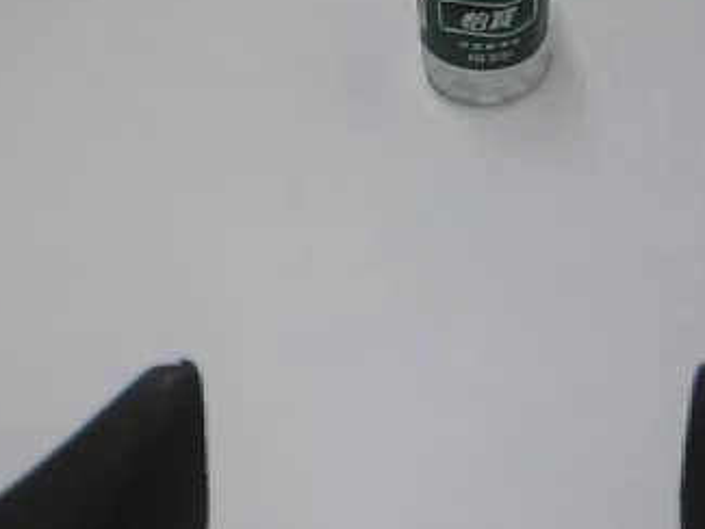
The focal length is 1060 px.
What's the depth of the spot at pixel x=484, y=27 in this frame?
43.3 cm.
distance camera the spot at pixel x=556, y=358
39.7 cm.
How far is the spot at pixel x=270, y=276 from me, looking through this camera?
43.5 cm.
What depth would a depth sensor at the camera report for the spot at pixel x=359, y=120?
48.0 cm.
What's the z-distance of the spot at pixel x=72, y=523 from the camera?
8.8 cm.
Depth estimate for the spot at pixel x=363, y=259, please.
43.4 cm.
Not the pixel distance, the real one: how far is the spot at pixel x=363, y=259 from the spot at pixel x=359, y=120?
7.8 cm.
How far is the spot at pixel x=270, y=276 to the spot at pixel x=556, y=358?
11.9 cm.
